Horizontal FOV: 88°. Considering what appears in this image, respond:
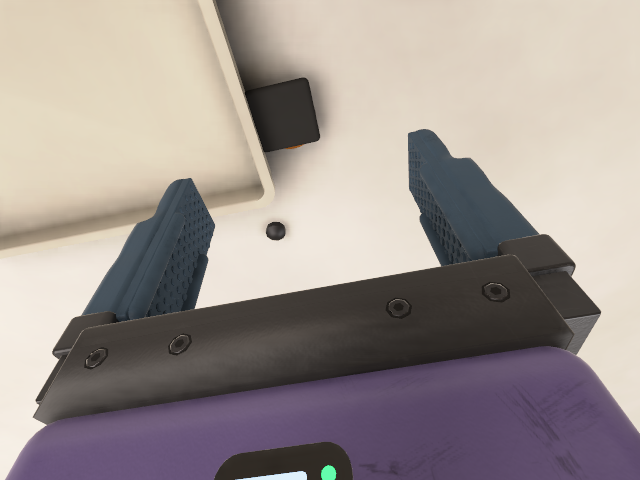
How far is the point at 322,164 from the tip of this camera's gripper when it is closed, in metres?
0.087

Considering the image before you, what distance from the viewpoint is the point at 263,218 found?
10.27 inches

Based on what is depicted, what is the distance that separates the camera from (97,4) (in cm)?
16.5

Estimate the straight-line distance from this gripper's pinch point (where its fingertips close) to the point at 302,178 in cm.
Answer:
9.1

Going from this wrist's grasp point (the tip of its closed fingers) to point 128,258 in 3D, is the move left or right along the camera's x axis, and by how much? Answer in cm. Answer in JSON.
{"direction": "left", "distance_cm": 5.5}

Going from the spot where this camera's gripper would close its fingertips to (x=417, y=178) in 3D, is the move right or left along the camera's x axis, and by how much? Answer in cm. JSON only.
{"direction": "right", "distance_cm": 4.8}

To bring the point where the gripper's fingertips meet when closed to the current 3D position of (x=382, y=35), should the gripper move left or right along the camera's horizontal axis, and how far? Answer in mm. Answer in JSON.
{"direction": "right", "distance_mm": 42}

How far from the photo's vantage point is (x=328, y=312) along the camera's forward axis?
0.064 metres

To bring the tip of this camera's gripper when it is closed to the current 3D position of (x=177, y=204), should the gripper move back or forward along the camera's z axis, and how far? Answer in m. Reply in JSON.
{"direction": "back", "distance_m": 0.022}

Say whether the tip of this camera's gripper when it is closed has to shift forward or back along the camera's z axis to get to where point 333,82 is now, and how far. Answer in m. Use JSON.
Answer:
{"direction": "forward", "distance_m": 0.048}

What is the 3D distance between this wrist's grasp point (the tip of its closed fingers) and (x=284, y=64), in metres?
0.086

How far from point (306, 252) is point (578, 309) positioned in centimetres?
23.0

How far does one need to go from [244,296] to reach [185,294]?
0.665ft

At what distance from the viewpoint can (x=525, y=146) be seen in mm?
234

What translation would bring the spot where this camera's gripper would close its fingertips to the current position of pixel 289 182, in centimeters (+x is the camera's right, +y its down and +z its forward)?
(-1.5, -1.6, 9.0)

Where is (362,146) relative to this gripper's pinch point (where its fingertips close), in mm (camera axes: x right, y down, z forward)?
(37, -38, 75)

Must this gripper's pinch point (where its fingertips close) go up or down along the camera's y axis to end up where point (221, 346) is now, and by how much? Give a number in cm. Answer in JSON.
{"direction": "down", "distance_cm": 4.7}

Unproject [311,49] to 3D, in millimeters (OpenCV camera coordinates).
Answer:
(-5, -108, 187)

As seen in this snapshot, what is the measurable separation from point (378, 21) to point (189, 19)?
0.100m

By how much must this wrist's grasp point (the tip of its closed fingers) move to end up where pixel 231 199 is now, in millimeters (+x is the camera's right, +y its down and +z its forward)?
(-53, -1, 74)
